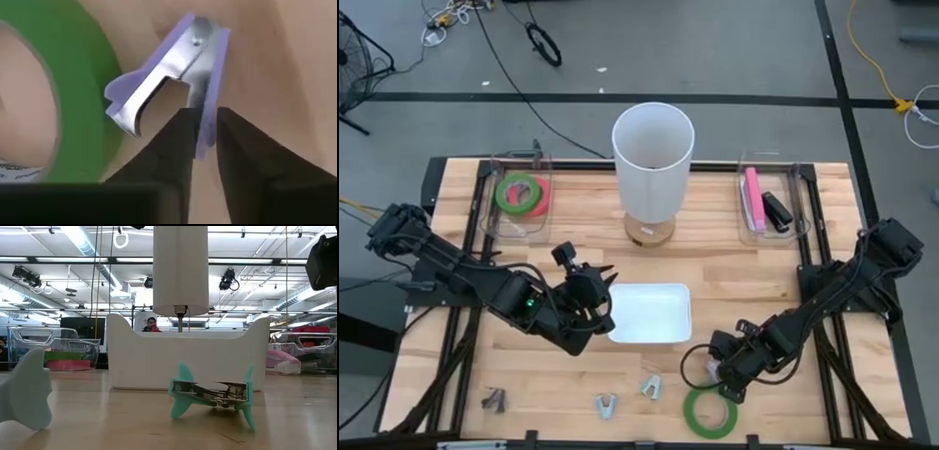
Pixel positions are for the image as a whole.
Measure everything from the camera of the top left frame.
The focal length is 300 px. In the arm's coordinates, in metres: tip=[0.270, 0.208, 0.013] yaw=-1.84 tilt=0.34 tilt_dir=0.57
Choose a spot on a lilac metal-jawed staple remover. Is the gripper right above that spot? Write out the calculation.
Lilac metal-jawed staple remover: at (177, 72)
Spot straight below the gripper: (213, 105)
Offset right in the image ≈ -0.012 m
Offset up in the image ≈ 0.016 m
Image right, in the arm's axes = (cos(yaw), sin(yaw)) = (cos(-1.84), sin(-1.84)) = (-0.266, -0.964)
Image up, in the arm's axes = (-sin(yaw), cos(yaw)) = (0.964, -0.266)
Move = offset right × image right + offset up × image up = -0.012 × (-0.266, -0.964) + 0.016 × (0.964, -0.266) = (0.019, 0.007) m
Target = tip + move = (0.270, 0.208) + (0.019, 0.007) = (0.289, 0.215) m
Distance to move = √(0.019² + 0.007²) = 0.02025 m
Lined up (within 0.02 m)? 0.02025 ≥ 0.02, so no
